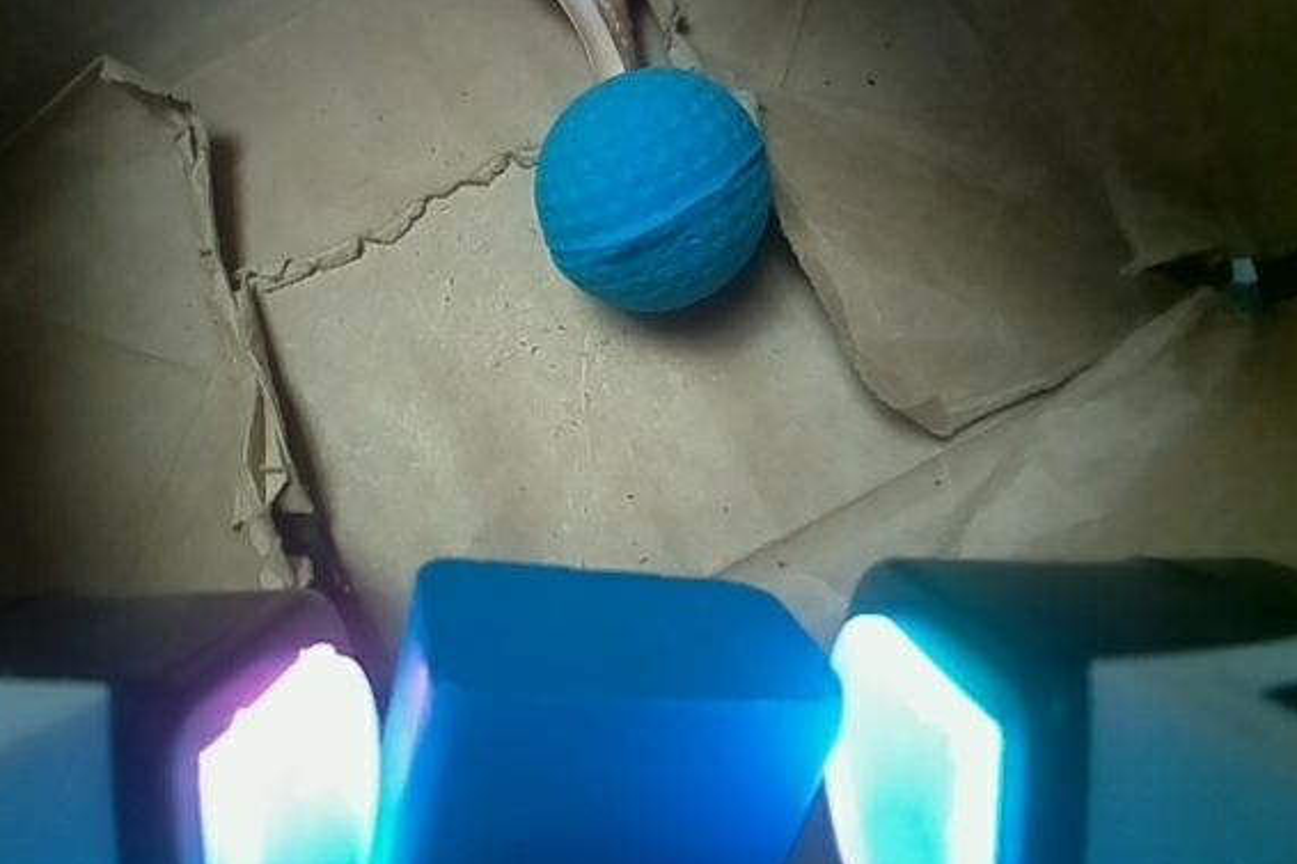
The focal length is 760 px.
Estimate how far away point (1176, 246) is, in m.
0.119
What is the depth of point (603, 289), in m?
0.124
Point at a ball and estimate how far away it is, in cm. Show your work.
Position in the image: (651, 168)
Edges: (651, 69), (651, 310)
Span in the image = 310 - 69 = 241 px
Real span ≈ 3.9 cm
Distance = focal length * real span / span in the image = 760 * 3.9 / 241 = 12.3 cm
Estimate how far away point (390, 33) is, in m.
0.167
